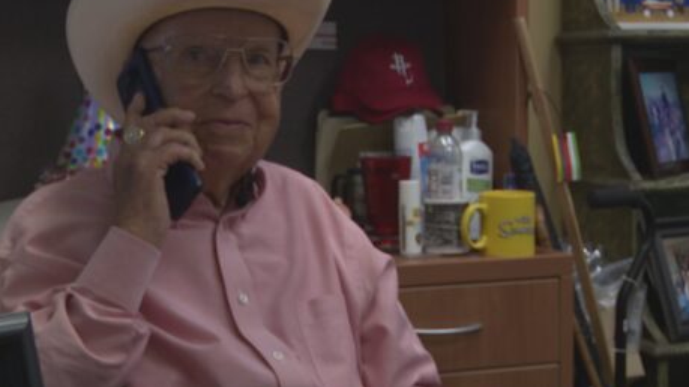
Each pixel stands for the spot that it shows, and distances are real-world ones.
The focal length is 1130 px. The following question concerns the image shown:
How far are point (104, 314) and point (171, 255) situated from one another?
182 millimetres

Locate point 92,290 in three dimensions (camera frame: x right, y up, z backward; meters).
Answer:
(-0.31, -0.12, -1.40)

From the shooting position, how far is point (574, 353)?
2.90 meters

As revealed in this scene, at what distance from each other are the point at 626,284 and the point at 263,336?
124cm

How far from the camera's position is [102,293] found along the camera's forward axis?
1.39 m

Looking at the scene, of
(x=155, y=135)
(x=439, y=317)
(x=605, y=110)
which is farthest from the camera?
(x=605, y=110)

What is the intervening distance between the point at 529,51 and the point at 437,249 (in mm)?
561

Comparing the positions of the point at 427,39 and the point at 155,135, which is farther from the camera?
the point at 427,39

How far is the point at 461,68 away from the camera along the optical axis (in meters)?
3.16

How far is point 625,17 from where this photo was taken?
3145mm

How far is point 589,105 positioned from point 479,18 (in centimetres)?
41

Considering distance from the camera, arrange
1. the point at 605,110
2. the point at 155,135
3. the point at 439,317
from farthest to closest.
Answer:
1. the point at 605,110
2. the point at 439,317
3. the point at 155,135

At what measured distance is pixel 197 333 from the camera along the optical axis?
1.49 meters

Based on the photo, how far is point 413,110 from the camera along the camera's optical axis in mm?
2926

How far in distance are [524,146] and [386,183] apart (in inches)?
15.3

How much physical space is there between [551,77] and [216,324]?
199 cm

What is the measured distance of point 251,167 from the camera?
1.67 metres

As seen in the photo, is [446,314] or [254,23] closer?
[254,23]

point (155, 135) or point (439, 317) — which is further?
point (439, 317)

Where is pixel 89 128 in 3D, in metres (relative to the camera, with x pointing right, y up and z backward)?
(-0.61, 0.16, -2.70)

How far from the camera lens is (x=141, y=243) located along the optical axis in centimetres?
141

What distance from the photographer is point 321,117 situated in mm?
3030

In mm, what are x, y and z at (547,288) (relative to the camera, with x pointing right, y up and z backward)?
(475, -223, -2650)
